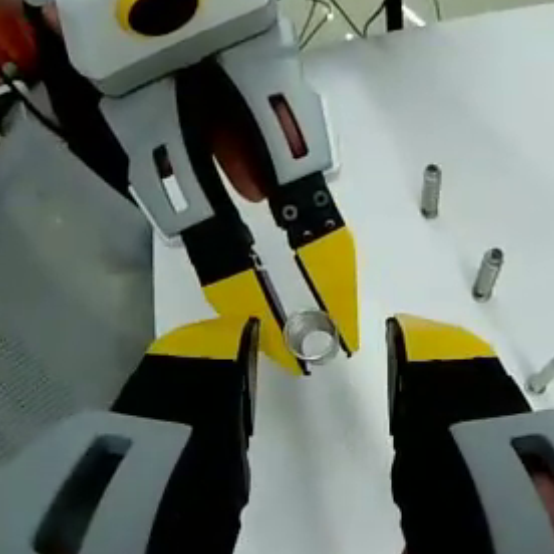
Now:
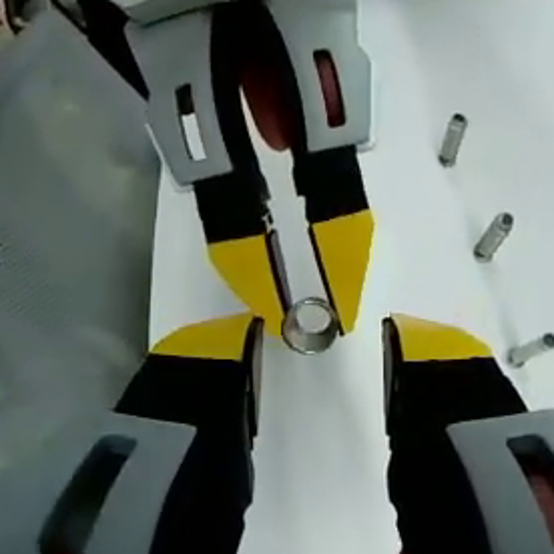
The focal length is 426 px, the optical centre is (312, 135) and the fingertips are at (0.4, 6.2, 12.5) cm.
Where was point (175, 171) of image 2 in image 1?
[162, 225]
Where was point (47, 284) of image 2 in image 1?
[53, 385]
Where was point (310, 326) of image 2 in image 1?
[312, 351]
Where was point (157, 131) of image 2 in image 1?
[141, 193]
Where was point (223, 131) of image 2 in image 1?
[201, 182]
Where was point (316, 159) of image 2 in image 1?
[288, 190]
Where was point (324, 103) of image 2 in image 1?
[285, 140]
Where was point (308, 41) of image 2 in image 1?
[262, 88]
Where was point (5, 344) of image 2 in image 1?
[16, 438]
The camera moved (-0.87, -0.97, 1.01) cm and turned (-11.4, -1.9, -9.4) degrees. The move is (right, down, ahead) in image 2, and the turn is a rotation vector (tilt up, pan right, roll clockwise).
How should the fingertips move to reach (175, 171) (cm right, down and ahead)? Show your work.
Same point in image 1: (162, 225)
Lens distortion: too large to triangulate
Depth ~ 13.9 cm
Right of the camera ~ -4.7 cm
Down from the camera ~ 1.2 cm
From the fingertips = (right, down, depth) - fingertips = (-4.7, 1.2, 13.9) - (0.4, 6.2, 12.5) = (-5.1, -5.0, 1.4) cm
Is that point where the fingertips would close? no
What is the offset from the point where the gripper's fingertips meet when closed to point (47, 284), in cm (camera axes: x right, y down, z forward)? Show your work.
Same point in image 1: (53, 385)
Lens distortion: too large to triangulate
Depth ~ 26.7 cm
Right of the camera ~ -20.4 cm
Down from the camera ~ 11.4 cm
From the fingertips = (right, down, depth) - fingertips = (-20.4, 11.4, 26.7) - (0.4, 6.2, 12.5) = (-20.8, 5.2, 14.2) cm
Is that point where the fingertips would close? no
